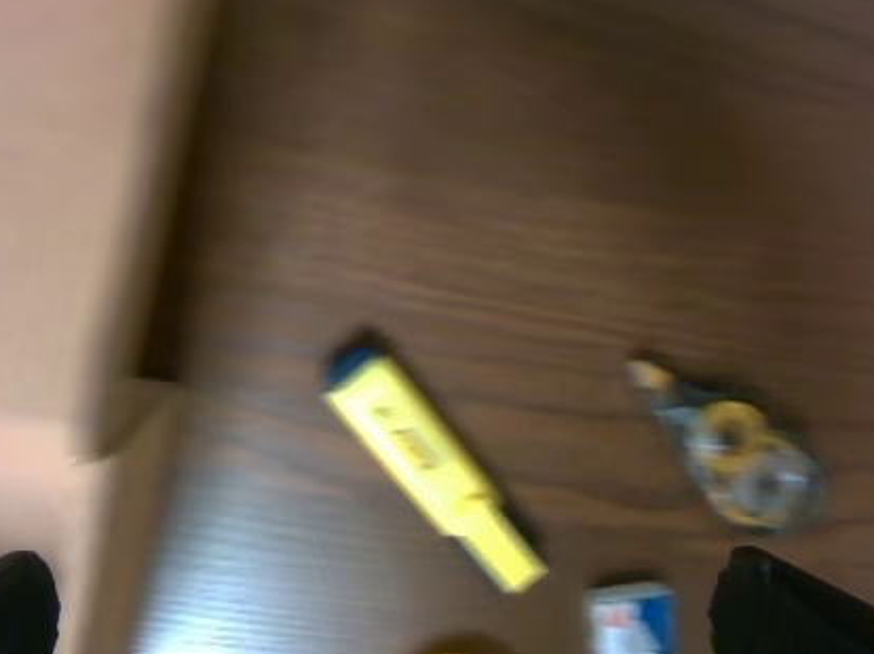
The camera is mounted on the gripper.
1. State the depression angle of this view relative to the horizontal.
Around 78 deg
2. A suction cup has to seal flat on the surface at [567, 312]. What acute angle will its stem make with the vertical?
Around 0 deg
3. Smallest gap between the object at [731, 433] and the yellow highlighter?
Around 74mm
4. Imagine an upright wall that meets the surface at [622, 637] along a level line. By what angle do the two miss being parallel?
Around 86 deg
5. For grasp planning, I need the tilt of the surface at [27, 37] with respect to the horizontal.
Around 5 deg
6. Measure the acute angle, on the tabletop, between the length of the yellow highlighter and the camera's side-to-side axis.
Around 51 deg
